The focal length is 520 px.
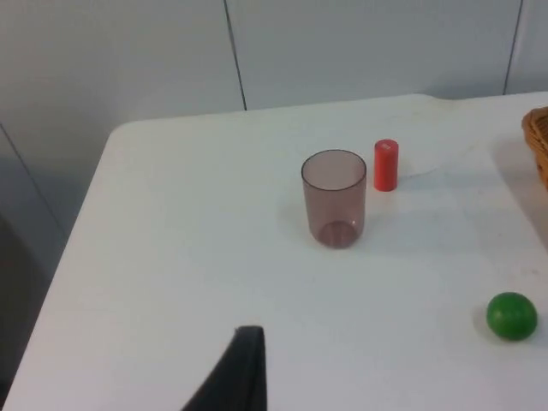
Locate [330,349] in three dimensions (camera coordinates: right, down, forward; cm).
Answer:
(5.0, 12.8, 50.1)

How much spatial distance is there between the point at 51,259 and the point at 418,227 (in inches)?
31.13

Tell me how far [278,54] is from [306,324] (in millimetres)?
429

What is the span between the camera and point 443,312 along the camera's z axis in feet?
1.703

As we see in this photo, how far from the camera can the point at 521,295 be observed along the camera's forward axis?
484 millimetres

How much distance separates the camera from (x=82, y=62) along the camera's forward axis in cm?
78.4

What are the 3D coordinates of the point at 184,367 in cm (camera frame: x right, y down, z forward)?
(-8.9, 14.6, 50.5)

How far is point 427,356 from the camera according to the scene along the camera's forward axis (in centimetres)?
48.5

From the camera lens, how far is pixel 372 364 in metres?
0.485

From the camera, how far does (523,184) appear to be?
0.642m

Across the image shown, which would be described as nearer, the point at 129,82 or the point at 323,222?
the point at 323,222

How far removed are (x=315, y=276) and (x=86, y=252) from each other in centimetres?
28.2

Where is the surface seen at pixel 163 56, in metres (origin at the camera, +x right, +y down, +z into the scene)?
(-0.168, -0.234, 0.778)

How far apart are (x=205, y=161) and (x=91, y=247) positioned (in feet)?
0.661

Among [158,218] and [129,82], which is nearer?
[158,218]

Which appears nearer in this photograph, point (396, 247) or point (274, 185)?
point (396, 247)

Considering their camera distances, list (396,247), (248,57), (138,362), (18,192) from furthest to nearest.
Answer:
(18,192), (248,57), (396,247), (138,362)

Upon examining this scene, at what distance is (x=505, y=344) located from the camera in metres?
0.485

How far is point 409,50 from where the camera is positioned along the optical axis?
77.1 centimetres

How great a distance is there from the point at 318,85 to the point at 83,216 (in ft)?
1.300

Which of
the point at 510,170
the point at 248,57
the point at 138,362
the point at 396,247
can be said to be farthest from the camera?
the point at 248,57

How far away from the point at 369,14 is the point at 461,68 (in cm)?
17.2

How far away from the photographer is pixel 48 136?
87.4 cm
